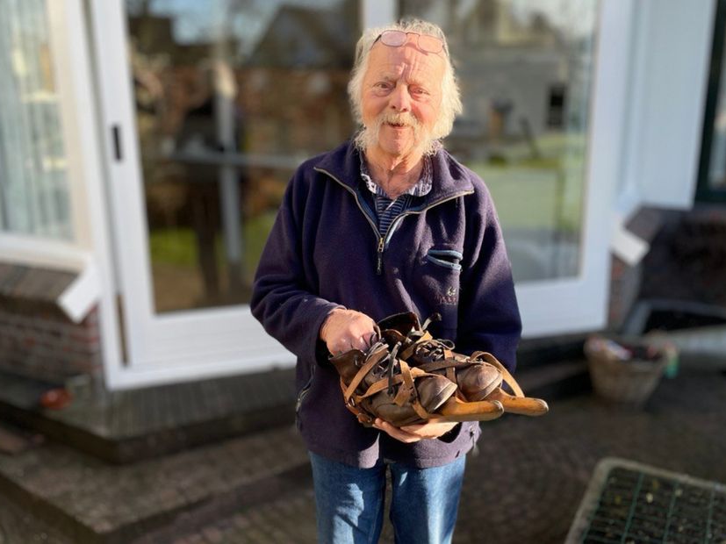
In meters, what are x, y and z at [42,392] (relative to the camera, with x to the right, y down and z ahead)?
(-1.59, 0.60, 3.37)

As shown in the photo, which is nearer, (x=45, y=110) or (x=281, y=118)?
(x=45, y=110)

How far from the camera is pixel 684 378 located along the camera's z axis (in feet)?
14.4

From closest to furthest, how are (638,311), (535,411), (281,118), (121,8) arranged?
(535,411)
(121,8)
(638,311)
(281,118)

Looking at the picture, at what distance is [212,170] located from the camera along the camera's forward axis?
254 inches

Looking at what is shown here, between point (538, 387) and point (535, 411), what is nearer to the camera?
point (535, 411)

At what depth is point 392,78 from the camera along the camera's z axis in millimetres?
1543

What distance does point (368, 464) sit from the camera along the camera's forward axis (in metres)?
1.66

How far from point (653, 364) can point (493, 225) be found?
8.40 ft

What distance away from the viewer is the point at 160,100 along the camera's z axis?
649 centimetres

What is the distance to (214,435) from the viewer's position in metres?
3.21

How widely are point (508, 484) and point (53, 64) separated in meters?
2.87

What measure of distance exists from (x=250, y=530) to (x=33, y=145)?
7.15 feet

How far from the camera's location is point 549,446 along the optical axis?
3.51 metres

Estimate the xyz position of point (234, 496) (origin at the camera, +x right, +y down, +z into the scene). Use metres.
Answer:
(-0.54, 0.95, 2.89)

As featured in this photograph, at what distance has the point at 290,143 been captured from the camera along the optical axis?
6.87 m

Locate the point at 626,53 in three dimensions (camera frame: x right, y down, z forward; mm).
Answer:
(1560, -1298, 4079)

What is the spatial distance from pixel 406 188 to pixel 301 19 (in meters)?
5.38

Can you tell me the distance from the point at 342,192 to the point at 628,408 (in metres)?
2.91

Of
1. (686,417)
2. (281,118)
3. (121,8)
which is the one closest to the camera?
(121,8)

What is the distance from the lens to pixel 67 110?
10.2 feet

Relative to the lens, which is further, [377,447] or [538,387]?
[538,387]

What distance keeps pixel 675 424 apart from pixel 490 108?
2162 mm
